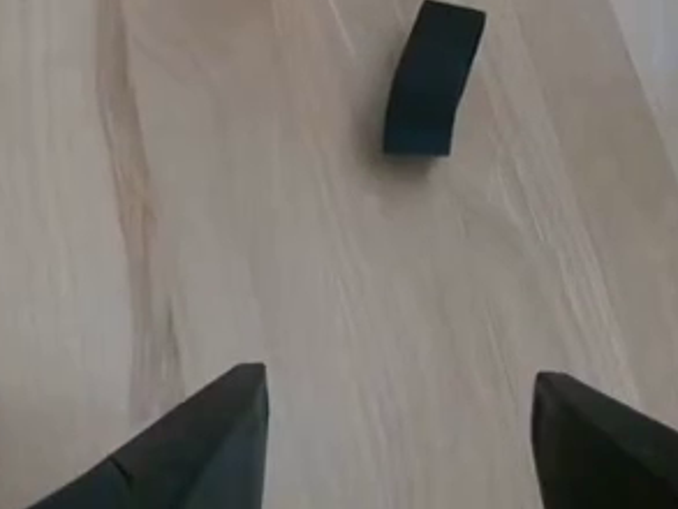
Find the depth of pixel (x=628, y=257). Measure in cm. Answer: 25.2
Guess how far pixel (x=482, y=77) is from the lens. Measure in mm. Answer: 256
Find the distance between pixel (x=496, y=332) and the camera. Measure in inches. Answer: 8.8
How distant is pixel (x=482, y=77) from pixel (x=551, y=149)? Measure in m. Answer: 0.034
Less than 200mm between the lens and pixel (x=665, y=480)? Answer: Yes.
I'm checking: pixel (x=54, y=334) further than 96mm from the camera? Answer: Yes.
